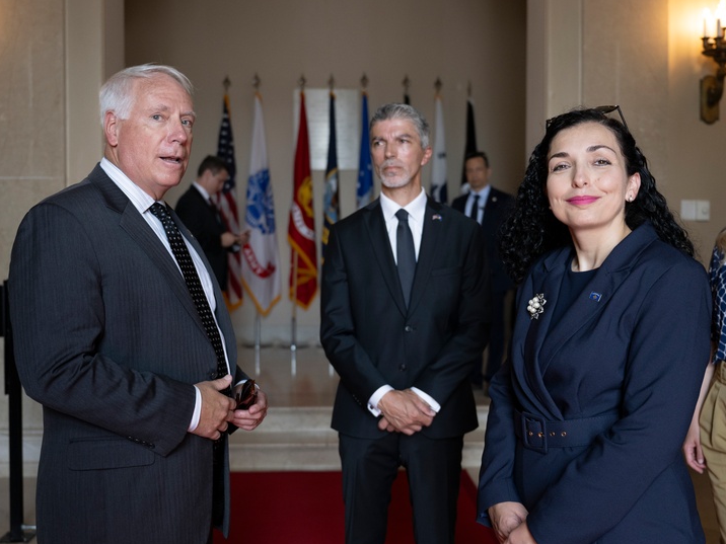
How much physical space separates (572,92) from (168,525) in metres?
3.85

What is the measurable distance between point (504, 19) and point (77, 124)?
4.76 metres

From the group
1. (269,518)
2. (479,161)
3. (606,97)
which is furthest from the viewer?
(479,161)

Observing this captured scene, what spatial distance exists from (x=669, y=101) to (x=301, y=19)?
13.9ft

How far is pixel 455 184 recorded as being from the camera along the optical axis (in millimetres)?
8203

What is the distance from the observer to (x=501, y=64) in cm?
812

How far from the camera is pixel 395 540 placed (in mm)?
3724

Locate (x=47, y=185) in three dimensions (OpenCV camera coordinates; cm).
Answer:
(-181, -49, 486)

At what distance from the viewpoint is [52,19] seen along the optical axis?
4.84m

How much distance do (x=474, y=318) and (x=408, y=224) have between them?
1.20ft

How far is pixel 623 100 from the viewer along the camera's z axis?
485 centimetres

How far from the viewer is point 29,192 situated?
4853 mm

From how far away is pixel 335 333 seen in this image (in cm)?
261

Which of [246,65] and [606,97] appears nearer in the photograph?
[606,97]

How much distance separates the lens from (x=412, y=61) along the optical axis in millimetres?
8145

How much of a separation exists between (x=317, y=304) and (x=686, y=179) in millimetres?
4109

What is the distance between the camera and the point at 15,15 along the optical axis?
4842 millimetres

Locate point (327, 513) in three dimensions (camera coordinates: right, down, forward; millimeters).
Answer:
(-177, 1192, 4119)

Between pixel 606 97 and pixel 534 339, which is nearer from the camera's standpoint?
pixel 534 339

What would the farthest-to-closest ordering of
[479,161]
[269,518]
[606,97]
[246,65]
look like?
[246,65], [479,161], [606,97], [269,518]

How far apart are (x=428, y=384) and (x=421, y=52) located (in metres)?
6.16

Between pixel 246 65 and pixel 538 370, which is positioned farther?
pixel 246 65

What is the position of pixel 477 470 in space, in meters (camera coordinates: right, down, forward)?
(0.66, 1.15, 4.81)
